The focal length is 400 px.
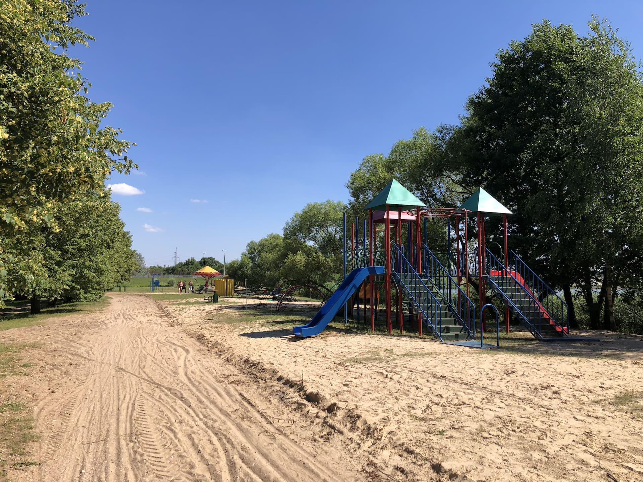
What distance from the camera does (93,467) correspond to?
477cm

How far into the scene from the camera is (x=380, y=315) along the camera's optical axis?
21828mm

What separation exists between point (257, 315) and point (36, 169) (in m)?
14.8

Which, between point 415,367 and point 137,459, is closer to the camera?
point 137,459

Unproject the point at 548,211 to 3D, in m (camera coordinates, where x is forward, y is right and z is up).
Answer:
(16.86, 9.60, 1.24)

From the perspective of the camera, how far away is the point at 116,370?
948cm

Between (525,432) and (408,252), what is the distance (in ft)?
47.9

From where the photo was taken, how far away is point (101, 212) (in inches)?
886

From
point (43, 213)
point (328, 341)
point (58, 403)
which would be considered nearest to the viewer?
point (43, 213)

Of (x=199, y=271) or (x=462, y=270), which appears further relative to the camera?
(x=199, y=271)

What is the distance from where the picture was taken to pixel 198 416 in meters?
6.39

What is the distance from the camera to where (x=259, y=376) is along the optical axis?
28.6 ft

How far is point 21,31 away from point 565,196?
61.0ft

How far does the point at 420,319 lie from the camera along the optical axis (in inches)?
532

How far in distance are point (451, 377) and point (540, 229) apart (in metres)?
12.5

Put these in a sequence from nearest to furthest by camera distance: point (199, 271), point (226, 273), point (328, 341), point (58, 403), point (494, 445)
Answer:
1. point (494, 445)
2. point (58, 403)
3. point (328, 341)
4. point (199, 271)
5. point (226, 273)

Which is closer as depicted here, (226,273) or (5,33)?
(5,33)

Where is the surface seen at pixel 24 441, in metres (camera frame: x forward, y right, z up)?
(5.39, -4.02, -2.72)

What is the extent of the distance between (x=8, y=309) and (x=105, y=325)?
46.5 feet

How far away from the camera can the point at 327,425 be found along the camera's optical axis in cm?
586

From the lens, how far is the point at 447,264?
52.8 feet

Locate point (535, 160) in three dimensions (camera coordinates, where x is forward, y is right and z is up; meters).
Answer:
(18.97, 10.20, 3.84)

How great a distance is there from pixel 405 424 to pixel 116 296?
135ft
